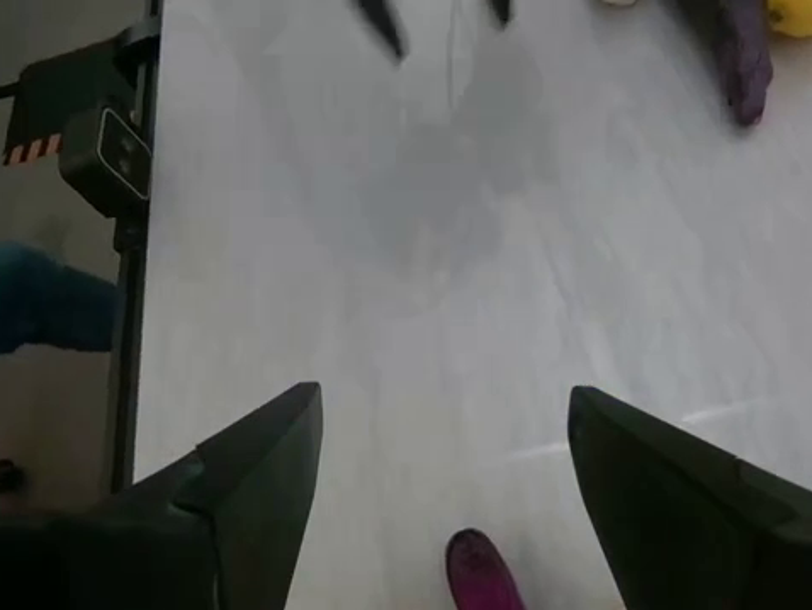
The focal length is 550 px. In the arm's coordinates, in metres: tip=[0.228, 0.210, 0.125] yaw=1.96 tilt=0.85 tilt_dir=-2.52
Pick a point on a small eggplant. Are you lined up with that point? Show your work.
Small eggplant: at (479, 570)
Spot straight below the gripper: (504, 494)
Error right in the image ~ -0.010 m
Error up in the image ~ -0.029 m
Image right, in the arm's axes = (cos(yaw), sin(yaw)) = (cos(1.96), sin(1.96)) = (-0.379, 0.925)
Image up, in the arm's axes = (-sin(yaw), cos(yaw)) = (-0.925, -0.379)
Move = error right * image right + error up * image up = -0.010 * (-0.379, 0.925) + (-0.029) * (-0.925, -0.379) = (0.031, 0.002) m
Target = tip + move = (0.228, 0.210) + (0.031, 0.002) = (0.259, 0.212) m
Length of the move = sqrt(0.031**2 + 0.002**2) = 0.031 m
Lined up (within 0.02 m)? 0.031 >= 0.02, so no
